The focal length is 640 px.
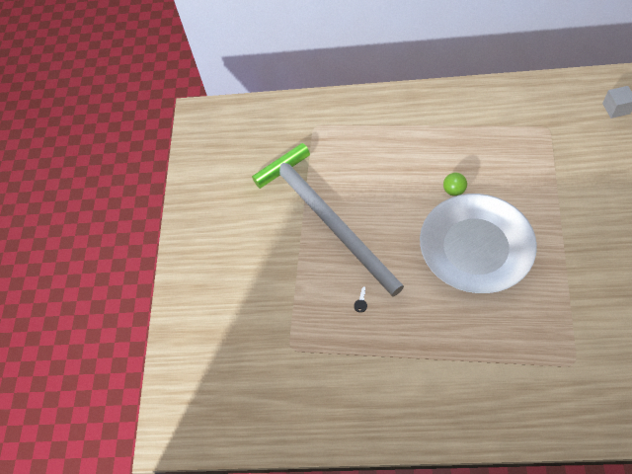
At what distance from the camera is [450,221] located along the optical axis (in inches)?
42.19

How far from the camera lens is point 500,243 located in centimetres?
104.8

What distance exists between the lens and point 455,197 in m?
1.079

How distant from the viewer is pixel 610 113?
3.772ft

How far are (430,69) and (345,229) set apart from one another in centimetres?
64.5

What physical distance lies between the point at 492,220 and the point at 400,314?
225mm

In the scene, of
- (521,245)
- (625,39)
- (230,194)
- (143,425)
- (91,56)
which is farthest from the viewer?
(91,56)

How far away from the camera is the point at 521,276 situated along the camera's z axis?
999 mm

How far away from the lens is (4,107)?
2313mm

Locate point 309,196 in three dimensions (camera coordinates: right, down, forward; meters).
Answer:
(-0.011, -0.070, 1.100)

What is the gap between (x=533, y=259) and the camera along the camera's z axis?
3.319 feet

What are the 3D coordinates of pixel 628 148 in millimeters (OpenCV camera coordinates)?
(538, -152, 1120)

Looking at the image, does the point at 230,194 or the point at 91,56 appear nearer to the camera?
the point at 230,194

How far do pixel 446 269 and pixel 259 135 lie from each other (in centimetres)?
43.5

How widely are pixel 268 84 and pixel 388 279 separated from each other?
741 millimetres

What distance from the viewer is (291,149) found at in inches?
45.57
